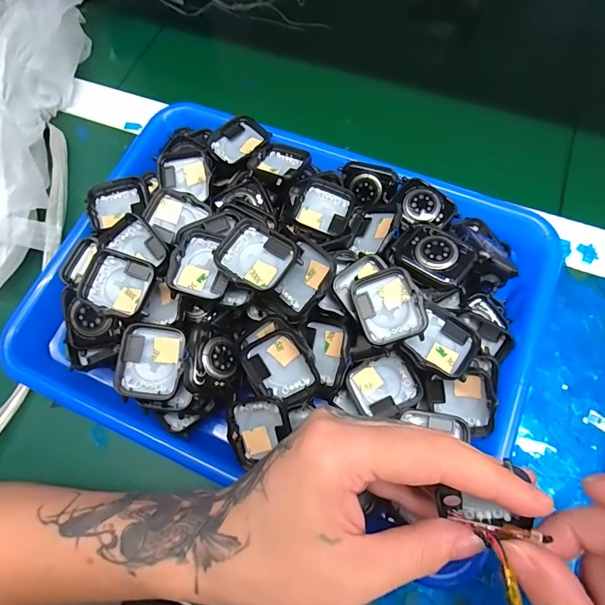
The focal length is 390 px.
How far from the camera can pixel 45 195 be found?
310 millimetres

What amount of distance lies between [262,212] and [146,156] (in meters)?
0.126

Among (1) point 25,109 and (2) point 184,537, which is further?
(1) point 25,109

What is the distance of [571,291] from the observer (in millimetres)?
286

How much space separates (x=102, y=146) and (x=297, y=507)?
0.368m

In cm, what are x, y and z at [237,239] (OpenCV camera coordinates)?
(-4.0, -3.9, 23.6)

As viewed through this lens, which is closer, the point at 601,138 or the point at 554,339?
the point at 554,339

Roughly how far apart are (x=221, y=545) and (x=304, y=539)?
3.6 centimetres

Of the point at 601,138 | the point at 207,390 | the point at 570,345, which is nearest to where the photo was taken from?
the point at 207,390

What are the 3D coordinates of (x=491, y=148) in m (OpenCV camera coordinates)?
(0.334, -0.273, 0.688)

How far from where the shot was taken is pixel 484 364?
24.1cm

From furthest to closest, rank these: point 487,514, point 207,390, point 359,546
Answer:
point 207,390
point 487,514
point 359,546

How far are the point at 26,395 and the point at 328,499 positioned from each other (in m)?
0.245

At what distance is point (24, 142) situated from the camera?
297 millimetres

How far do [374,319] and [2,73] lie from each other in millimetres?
322

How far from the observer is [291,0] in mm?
405

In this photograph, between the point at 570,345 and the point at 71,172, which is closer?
the point at 570,345

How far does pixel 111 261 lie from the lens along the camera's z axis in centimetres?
24.5

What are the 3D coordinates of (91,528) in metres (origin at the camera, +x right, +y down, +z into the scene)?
(-0.097, 0.104, 0.179)

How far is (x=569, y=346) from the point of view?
273 mm

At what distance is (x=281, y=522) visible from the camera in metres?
0.149

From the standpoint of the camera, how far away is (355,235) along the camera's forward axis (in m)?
0.287

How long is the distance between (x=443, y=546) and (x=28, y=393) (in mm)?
283
